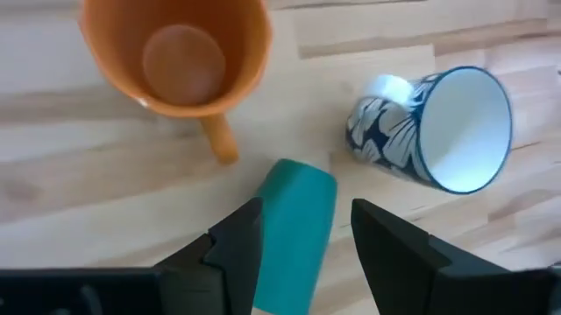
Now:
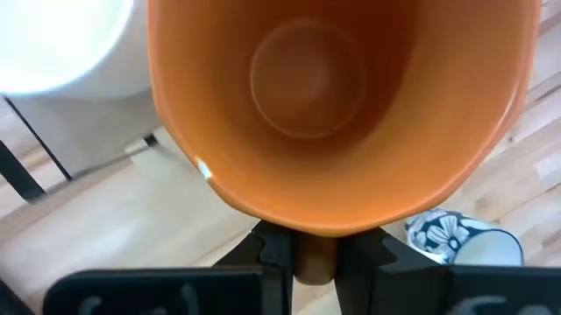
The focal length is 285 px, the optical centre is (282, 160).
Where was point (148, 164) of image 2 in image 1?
out of view
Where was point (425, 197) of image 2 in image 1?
moved
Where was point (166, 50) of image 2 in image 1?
moved
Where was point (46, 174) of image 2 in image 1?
out of view
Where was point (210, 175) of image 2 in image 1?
moved
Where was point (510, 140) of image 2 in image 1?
[486, 69]
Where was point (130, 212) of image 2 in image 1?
out of view
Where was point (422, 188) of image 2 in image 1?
moved
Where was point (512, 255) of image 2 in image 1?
[498, 136]
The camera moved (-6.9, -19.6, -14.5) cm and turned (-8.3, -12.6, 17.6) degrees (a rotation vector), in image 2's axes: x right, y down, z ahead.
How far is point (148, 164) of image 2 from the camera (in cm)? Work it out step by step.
Match in image 1: out of view, so can't triangulate
Depth by eye ≈ 33.0 cm
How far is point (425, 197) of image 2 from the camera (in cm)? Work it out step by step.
Match in image 1: it moved, so can't triangulate
Depth by eye ≈ 7.1 cm
